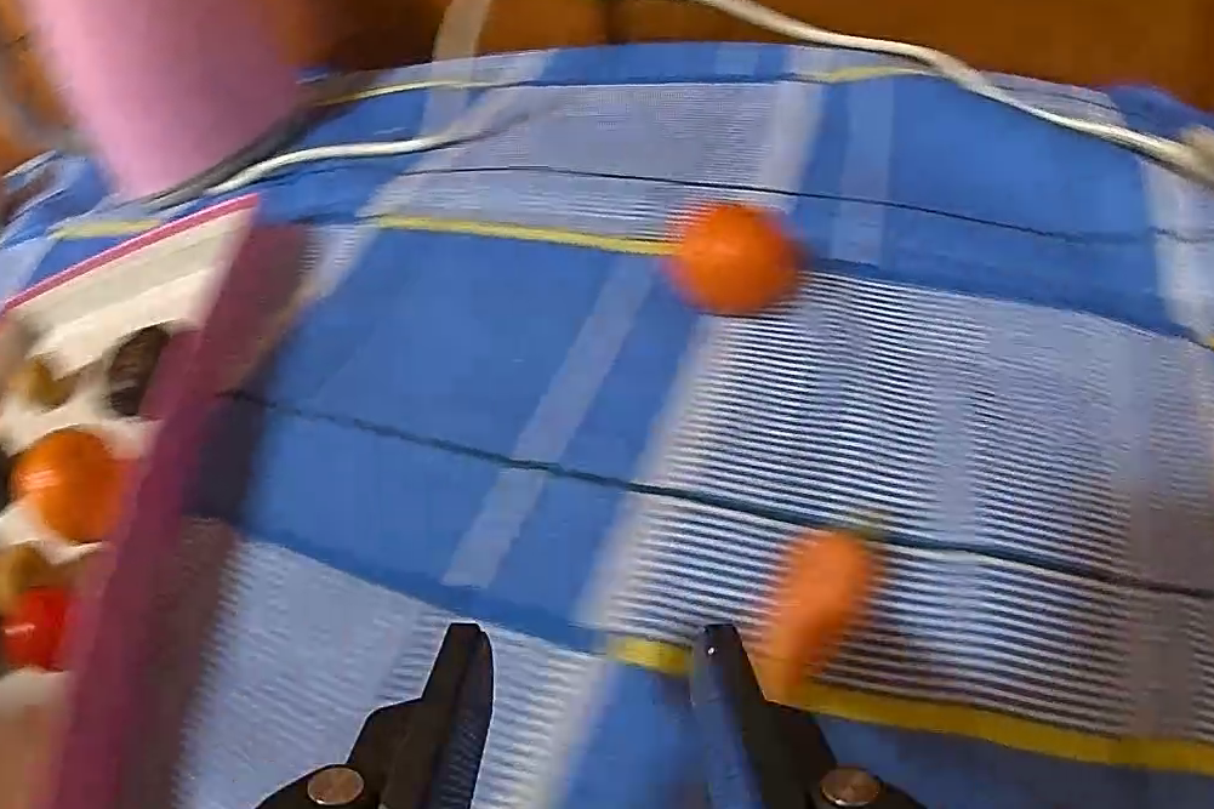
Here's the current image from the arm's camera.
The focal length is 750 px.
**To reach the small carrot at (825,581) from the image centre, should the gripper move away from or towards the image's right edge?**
Towards

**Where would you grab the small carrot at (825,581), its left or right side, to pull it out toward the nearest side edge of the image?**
Right

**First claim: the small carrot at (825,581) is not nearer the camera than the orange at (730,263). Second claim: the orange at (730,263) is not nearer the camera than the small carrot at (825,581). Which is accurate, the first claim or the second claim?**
The second claim

